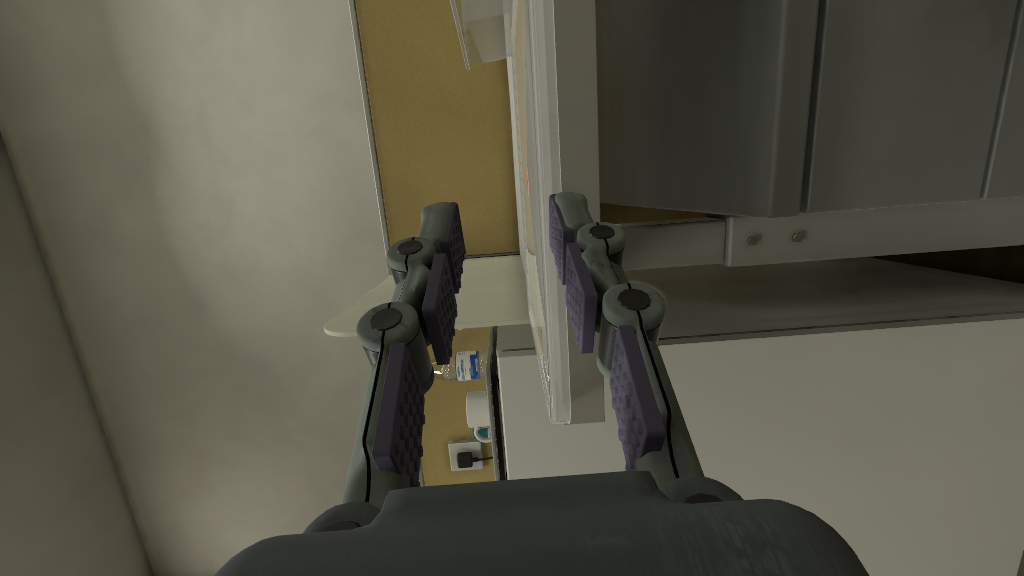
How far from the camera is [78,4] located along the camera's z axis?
1.442 meters

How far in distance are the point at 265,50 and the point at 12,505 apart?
1949 mm

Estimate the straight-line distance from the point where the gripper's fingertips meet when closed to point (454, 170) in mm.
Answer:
809

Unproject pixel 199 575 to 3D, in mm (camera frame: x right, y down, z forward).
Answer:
(-1596, 1468, 2029)

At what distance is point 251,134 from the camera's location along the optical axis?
1553mm

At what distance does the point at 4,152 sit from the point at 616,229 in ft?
8.225

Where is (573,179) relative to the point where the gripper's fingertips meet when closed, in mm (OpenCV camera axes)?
(33, -42, 65)

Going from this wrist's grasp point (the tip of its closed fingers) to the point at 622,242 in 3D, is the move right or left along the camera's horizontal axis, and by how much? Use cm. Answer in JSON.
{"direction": "right", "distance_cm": 3.4}

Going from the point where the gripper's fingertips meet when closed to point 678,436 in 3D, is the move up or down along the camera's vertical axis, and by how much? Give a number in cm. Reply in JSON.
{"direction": "down", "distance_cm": 4.1}

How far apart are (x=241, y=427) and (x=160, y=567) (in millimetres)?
949

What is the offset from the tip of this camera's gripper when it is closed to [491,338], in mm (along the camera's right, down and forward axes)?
(-31, 95, 502)

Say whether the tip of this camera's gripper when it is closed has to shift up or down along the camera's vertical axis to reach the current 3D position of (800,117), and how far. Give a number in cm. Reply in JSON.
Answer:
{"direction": "up", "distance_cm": 9.4}

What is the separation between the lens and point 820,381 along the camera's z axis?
0.494 m

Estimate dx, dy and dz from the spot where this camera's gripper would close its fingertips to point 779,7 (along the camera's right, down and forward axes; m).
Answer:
(0.164, -0.157, 0.101)

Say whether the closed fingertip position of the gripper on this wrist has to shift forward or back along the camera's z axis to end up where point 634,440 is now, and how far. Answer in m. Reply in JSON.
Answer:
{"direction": "back", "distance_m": 0.063}

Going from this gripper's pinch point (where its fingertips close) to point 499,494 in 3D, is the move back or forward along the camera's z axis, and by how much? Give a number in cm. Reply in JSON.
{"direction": "back", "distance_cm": 8.5}

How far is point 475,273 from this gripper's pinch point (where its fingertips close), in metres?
0.597

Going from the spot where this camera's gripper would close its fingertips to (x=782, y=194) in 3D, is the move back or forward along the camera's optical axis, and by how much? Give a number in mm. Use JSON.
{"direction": "forward", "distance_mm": 122}

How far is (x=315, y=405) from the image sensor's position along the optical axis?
1.822 metres

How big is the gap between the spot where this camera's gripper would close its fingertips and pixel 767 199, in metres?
0.218
